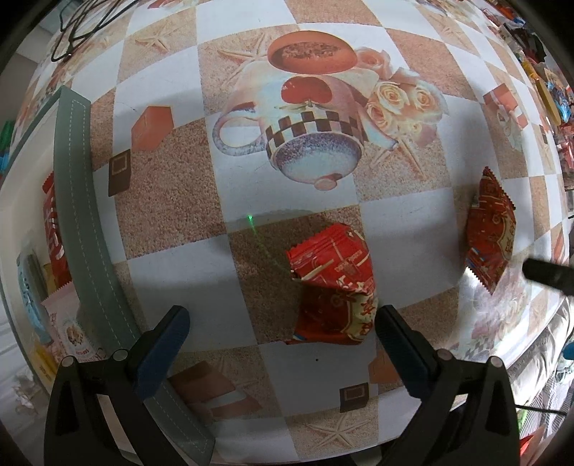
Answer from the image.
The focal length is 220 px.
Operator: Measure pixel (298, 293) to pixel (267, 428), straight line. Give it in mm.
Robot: approx 114 millimeters
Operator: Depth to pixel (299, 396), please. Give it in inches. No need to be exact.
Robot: Maybe 5 inches.
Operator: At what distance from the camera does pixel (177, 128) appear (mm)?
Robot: 100 millimeters from the camera.
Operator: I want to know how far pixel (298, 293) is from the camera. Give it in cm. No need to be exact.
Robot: About 11 centimeters.
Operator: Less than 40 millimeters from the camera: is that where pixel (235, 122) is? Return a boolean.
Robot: False
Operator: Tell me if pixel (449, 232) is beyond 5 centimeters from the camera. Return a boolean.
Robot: True
